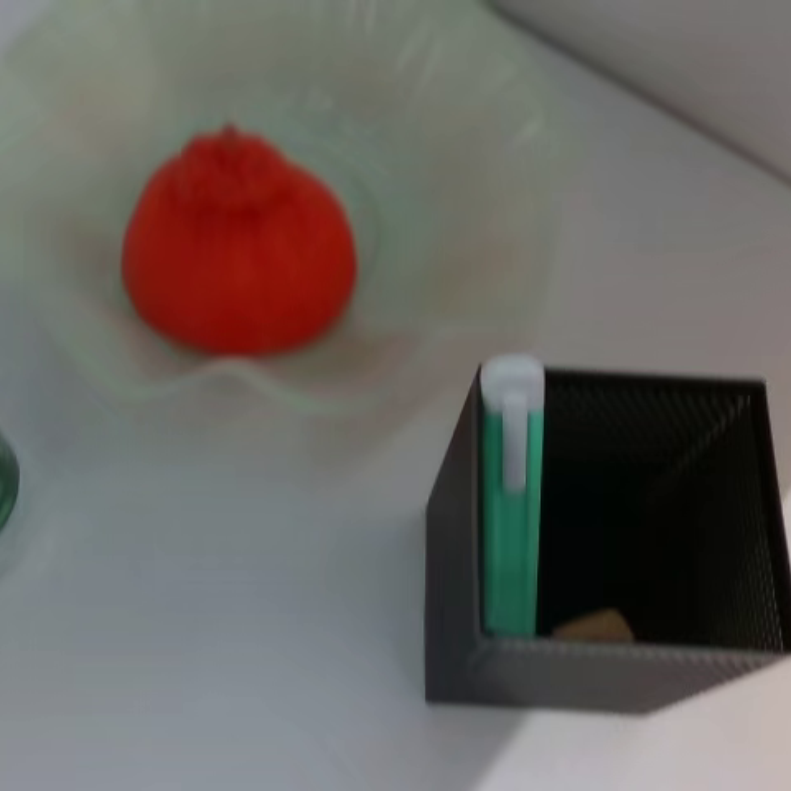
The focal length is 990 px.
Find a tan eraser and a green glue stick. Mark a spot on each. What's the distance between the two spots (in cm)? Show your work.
Tan eraser: at (590, 623), depth ≈ 32.1 cm
Green glue stick: at (510, 514), depth ≈ 26.0 cm
Difference across the image ≈ 5.7 cm
Depth difference = 32.1 - 26.0 = 6.1 cm
Distance = √(difference across the image² + depth difference²) = √(5.7² + 6.1²) = 8.3 cm
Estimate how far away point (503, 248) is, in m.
0.377
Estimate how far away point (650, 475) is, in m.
0.303
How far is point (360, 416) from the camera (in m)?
0.367
